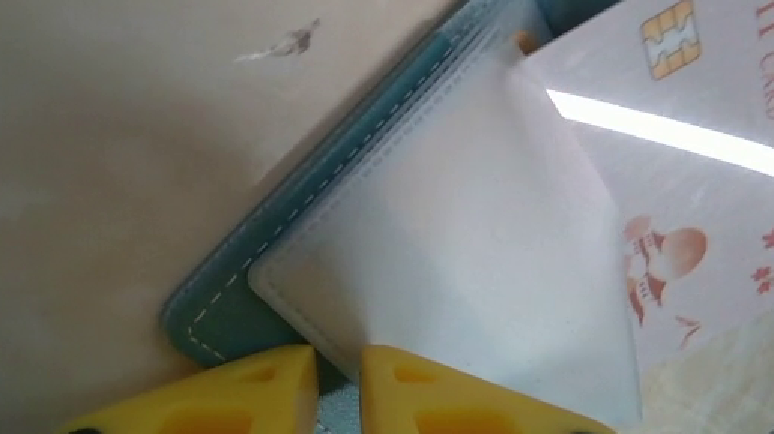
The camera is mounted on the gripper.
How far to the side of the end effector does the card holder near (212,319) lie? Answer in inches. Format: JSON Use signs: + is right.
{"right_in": -0.7}
